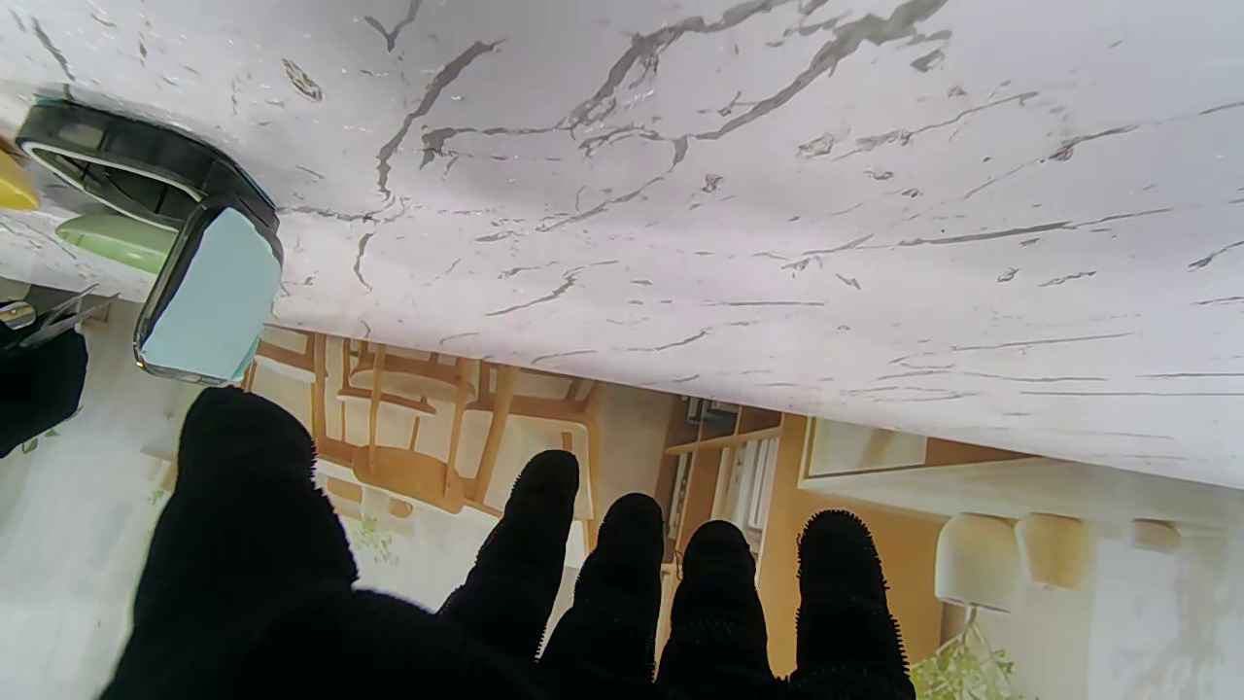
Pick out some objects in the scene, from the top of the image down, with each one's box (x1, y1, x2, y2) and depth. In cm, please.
green oval object: [55, 214, 177, 274], 27.3 cm
wooden chair: [242, 327, 315, 391], 73.3 cm
wooden chair: [336, 339, 436, 416], 68.8 cm
wooden chair: [348, 342, 477, 402], 64.5 cm
wooden chair: [466, 363, 602, 544], 60.0 cm
wooden bookshelf: [654, 396, 802, 648], 52.1 cm
wooden chair: [351, 444, 466, 513], 65.1 cm
white pendant lamp: [935, 513, 1024, 613], 44.3 cm
white pendant lamp: [1016, 513, 1088, 590], 42.8 cm
green plant: [360, 516, 397, 564], 67.5 cm

